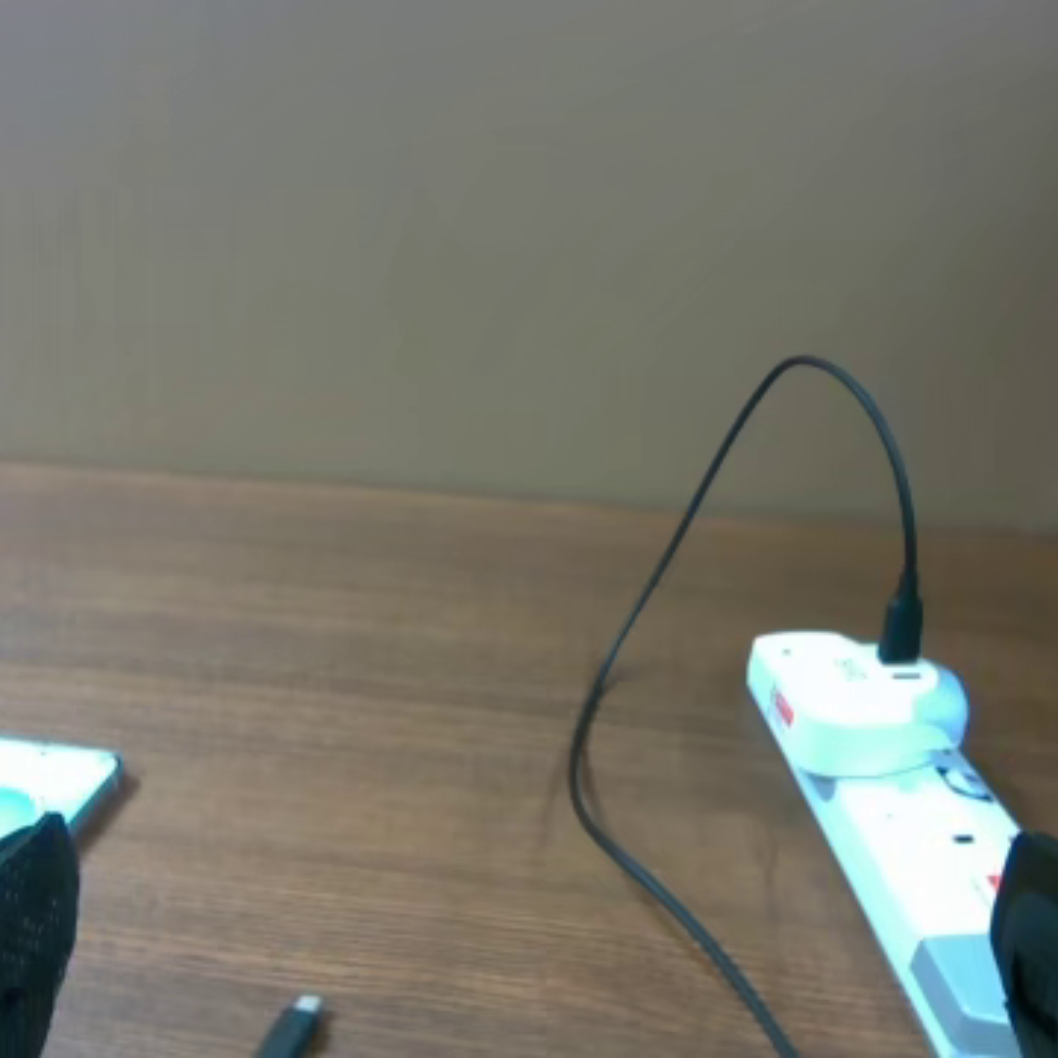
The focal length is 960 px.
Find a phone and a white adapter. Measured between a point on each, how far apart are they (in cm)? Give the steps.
Phone: pixel (7, 780), depth: about 36.2 cm
White adapter: pixel (871, 718), depth: about 35.4 cm
Difference in the image plane: about 32.8 cm
Depth difference = 36.2 - 35.4 = 0.8 cm
Distance = sqrt(difference in the image plane^2 + depth difference^2) = sqrt(32.8^2 + 0.8^2) = 32.8 cm
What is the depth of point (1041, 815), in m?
0.386
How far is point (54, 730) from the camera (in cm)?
40.4
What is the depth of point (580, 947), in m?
0.317
